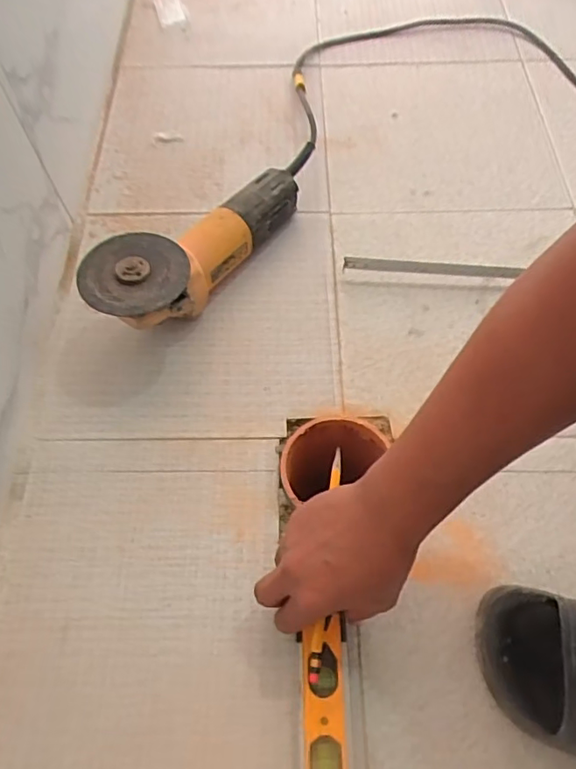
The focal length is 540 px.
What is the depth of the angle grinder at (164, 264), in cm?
57.8
